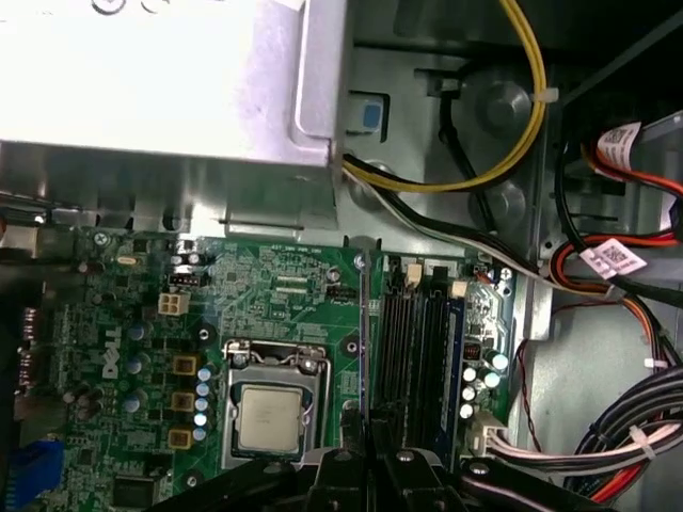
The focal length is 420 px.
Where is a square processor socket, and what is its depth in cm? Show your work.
Pixel: (269, 421)
Edge pixels: (267, 451), (272, 387)
Size in pixels = √((272 − 267)² + (451 − 387)²) = 64 px
Real size ≈ 3.2 cm
Distance = focal length × real size ÷ size in pixels = 420 × 3.2 ÷ 64 = 21.0 cm
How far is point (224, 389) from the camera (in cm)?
21.2
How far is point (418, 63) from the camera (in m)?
0.227
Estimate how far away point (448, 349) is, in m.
0.199
